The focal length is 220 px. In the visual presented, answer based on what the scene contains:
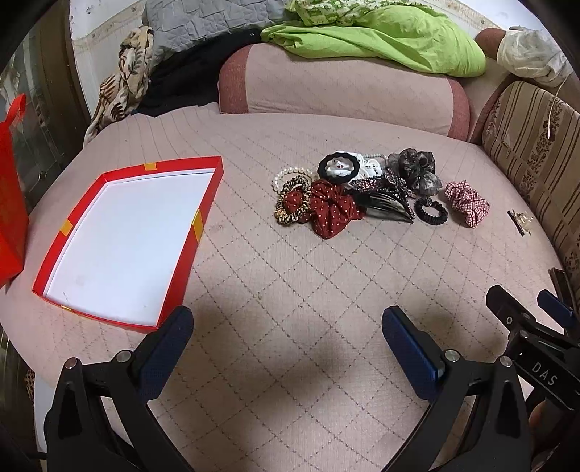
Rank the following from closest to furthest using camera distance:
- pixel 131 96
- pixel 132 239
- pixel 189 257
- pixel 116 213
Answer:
pixel 189 257
pixel 132 239
pixel 116 213
pixel 131 96

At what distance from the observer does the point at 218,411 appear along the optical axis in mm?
136

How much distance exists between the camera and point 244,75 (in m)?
0.482

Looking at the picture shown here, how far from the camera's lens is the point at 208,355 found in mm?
164

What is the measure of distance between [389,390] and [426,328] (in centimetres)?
7.2

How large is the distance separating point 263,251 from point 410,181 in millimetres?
235

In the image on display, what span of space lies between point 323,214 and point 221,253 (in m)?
0.120

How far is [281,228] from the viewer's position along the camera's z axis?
10.24 inches

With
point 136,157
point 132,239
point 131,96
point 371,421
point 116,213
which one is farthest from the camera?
point 131,96

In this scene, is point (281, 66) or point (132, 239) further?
point (281, 66)

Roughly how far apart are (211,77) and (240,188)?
0.511m

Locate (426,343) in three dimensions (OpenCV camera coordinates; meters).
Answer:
(0.054, 0.040, 0.069)

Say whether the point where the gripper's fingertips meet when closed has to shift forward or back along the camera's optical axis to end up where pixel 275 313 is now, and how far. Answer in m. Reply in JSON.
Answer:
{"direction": "forward", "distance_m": 0.062}

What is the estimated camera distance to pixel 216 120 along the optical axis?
49.8 cm

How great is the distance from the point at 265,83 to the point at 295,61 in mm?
106

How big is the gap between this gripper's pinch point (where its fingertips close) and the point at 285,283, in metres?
0.083

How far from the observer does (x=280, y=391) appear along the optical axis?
148 millimetres

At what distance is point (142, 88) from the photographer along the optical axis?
1.756 feet

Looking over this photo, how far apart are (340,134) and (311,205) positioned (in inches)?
10.43

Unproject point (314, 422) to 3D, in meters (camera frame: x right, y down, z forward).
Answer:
(0.020, 0.141, 0.132)

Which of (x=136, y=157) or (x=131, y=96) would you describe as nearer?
(x=136, y=157)

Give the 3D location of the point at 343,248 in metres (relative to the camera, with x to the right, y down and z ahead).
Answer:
(0.062, 0.006, 0.243)

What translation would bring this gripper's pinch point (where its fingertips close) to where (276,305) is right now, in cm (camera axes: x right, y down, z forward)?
(-1.1, 2.2, 6.8)

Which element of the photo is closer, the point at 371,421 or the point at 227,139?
the point at 371,421

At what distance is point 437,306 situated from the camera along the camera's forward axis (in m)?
0.191

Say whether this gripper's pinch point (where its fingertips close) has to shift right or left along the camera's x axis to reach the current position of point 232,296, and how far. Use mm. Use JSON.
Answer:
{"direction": "left", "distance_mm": 52}

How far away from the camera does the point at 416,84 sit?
1.442 ft
